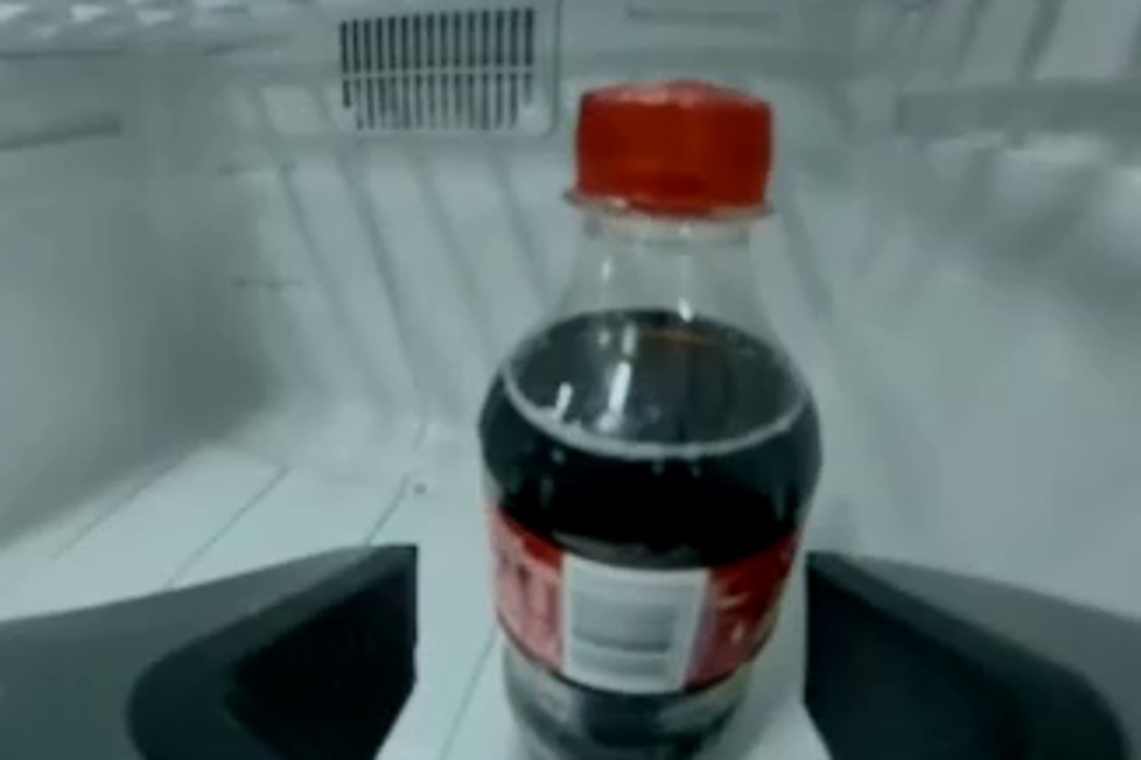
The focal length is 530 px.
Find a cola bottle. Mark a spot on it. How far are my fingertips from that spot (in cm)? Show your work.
Where the fingertips would meet: at (571, 555), depth ≈ 10.7 cm
Cola bottle: at (652, 481), depth ≈ 6.8 cm
Forward = object depth − fingertip depth = 6.8 − 10.7 = -3.9 cm
Right of the fingertips ≈ 1.3 cm
Down from the fingertips ≈ -3.0 cm
Distance = √(forward² + right² + down²) = √((-3.9)² + 1.3² + (-3.0)²) = 5.1 cm
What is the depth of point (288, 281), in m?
0.24
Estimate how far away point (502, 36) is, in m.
0.19
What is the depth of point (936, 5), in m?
0.12
